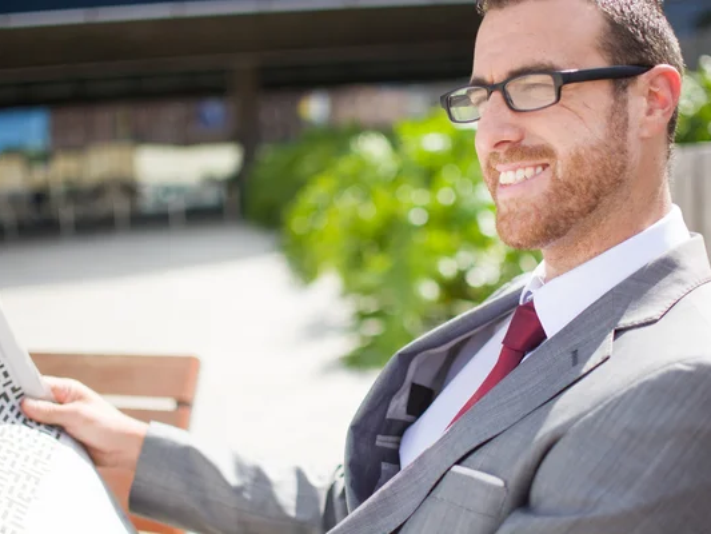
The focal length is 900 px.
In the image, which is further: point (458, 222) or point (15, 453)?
point (458, 222)

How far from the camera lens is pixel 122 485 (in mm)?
1776

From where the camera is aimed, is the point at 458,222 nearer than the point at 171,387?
No

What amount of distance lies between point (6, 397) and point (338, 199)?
5.50m

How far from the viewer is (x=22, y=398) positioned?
1527 millimetres

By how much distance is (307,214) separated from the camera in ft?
26.5

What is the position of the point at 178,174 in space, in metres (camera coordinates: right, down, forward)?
(-3.48, -1.82, 17.71)

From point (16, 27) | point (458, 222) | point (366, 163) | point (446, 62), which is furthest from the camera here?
point (446, 62)

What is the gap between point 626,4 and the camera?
4.24ft

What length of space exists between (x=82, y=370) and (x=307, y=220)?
19.6 feet

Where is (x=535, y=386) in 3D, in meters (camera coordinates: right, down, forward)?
(0.24, 0.16, 1.20)

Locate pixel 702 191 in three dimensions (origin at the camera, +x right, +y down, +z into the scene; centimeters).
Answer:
(128, -28, 331)

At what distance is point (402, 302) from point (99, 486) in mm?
3604

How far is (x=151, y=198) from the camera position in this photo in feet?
56.5

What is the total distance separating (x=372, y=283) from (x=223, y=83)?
14.0 metres

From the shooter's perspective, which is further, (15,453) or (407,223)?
(407,223)

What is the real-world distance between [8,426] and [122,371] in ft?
1.92

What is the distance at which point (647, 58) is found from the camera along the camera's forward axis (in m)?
1.31

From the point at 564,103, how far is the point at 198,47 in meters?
14.6

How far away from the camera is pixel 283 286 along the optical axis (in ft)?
28.5

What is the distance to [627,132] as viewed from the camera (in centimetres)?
130

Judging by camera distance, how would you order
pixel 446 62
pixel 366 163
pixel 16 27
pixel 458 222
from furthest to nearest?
pixel 446 62, pixel 16 27, pixel 366 163, pixel 458 222

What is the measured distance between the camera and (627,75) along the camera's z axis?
1.29m
